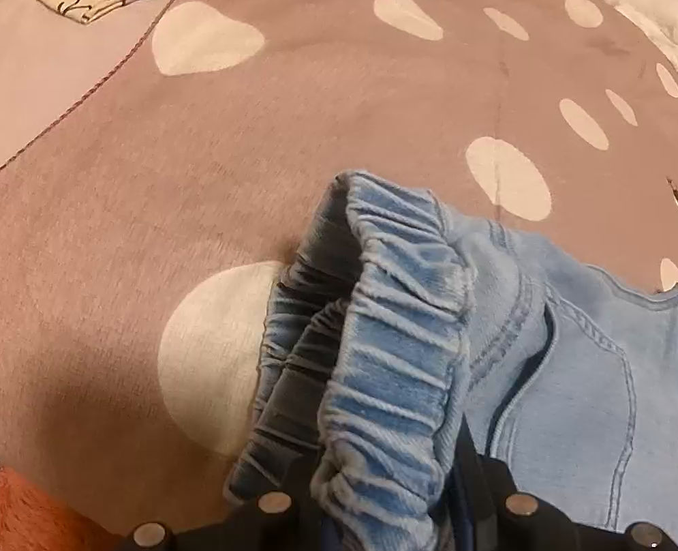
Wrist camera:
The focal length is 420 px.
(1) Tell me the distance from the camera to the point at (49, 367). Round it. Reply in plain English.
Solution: Around 0.11 metres.
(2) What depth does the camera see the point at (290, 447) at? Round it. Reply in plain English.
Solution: Approximately 0.11 metres.
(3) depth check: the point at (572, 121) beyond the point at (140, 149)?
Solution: Yep
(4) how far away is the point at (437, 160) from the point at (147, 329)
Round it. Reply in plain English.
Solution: ~0.17 metres
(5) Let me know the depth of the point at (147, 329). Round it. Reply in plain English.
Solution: 0.13 metres, roughly.
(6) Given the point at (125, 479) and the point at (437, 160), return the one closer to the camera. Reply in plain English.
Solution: Should be the point at (125, 479).
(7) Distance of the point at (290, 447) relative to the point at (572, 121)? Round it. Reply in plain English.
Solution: It's about 0.37 metres.
